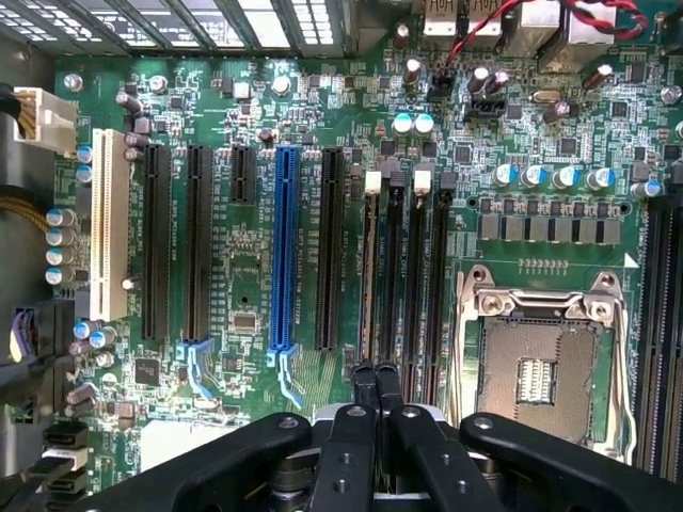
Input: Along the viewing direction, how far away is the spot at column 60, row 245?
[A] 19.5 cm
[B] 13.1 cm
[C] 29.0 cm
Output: A
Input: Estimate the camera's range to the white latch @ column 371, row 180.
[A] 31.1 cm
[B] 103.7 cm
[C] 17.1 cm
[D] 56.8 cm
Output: C
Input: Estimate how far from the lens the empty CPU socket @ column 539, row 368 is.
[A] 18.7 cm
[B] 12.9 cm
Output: A
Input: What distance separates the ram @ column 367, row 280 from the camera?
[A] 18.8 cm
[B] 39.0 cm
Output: A
